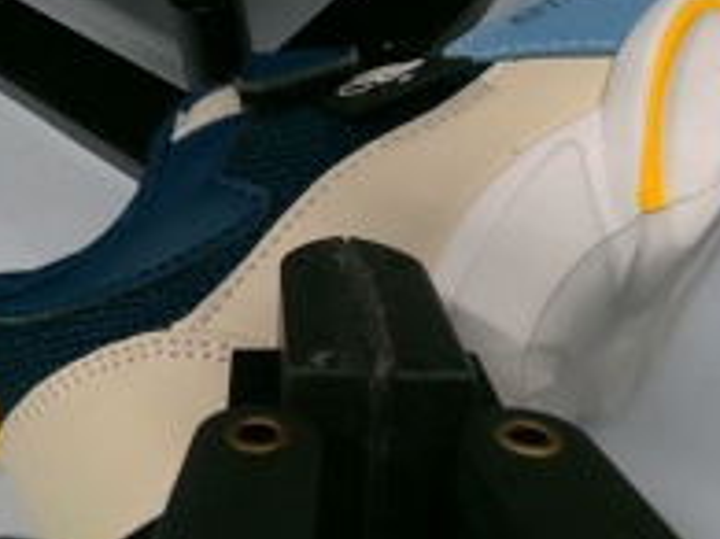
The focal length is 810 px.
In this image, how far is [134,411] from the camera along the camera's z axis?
9.5 cm

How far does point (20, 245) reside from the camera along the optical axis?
218mm

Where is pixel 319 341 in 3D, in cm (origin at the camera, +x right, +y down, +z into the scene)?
(-0.4, 0.7, 8.0)

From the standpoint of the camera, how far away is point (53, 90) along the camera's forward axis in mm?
236

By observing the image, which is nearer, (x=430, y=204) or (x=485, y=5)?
(x=430, y=204)

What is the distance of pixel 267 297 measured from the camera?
0.334ft

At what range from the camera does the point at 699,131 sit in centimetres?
10.4

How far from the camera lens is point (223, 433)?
7.0 cm

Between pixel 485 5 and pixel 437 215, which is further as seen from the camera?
pixel 485 5

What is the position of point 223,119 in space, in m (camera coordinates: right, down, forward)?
(-0.024, -0.026, 0.138)

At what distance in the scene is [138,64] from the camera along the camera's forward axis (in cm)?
24.9

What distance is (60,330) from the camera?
111 mm

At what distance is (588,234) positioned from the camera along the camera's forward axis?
0.101 metres

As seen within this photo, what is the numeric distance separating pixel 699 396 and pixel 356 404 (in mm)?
143

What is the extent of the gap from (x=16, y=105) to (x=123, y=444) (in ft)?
0.624

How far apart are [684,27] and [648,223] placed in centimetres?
3.0

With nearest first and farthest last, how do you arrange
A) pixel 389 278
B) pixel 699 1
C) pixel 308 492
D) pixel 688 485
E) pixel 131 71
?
pixel 308 492
pixel 389 278
pixel 699 1
pixel 688 485
pixel 131 71

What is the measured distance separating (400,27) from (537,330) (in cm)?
16.6

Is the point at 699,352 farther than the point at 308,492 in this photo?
Yes

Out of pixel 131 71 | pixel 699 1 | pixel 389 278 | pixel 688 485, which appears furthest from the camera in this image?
pixel 131 71

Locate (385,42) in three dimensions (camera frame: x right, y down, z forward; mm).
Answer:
(7, -68, 242)

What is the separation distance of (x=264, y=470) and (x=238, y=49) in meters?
0.126

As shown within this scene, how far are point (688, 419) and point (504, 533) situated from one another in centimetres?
14.4
